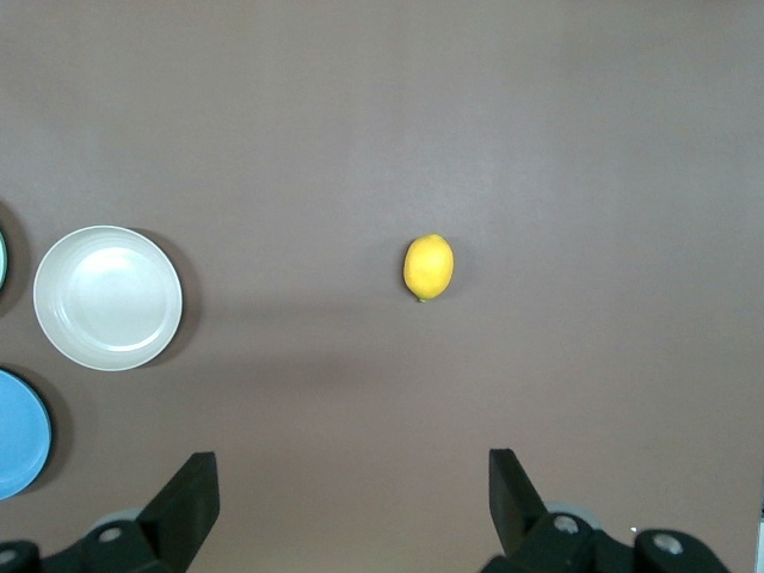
the plate @ 108,285 broader than 0.32 m
Write 1 for yes and 0 for no. -> 0
How wide does the lemon @ 427,265 measure in m? Digits only. -> 0.063
